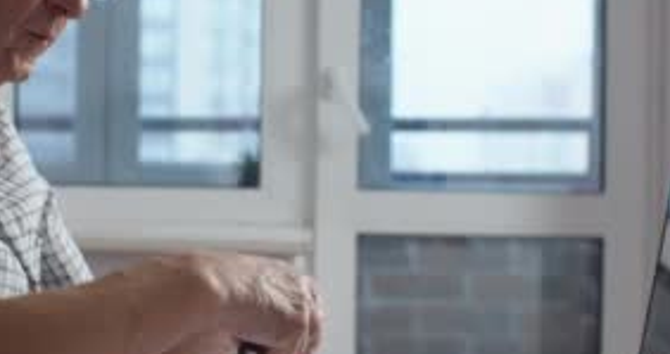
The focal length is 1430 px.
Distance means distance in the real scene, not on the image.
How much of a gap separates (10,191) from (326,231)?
47.6 inches

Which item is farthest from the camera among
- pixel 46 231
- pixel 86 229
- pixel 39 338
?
pixel 86 229

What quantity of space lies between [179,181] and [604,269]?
795 mm

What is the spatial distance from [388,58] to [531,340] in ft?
1.92

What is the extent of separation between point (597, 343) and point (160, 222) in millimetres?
835

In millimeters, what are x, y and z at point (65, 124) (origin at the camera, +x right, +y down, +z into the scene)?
(-509, -99, 2670)

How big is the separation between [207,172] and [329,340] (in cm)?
39

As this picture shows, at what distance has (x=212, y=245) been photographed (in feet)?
8.37

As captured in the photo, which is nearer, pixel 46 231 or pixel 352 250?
pixel 46 231

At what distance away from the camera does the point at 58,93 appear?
2666mm

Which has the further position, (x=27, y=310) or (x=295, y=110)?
(x=295, y=110)

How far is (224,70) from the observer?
8.75 feet

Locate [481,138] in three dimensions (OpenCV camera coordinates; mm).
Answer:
(268, -70, 2667)

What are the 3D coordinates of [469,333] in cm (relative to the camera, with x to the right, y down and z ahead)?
(25, 29, 266)

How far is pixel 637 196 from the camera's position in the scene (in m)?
2.63

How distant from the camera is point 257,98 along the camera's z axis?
105 inches

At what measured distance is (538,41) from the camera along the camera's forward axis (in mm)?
2673

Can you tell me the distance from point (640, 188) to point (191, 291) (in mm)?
1654

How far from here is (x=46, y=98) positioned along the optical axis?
105 inches

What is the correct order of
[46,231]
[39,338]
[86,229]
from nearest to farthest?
[39,338], [46,231], [86,229]

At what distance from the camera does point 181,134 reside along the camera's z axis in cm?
267

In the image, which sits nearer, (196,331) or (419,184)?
(196,331)

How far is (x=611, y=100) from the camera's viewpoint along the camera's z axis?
264 cm
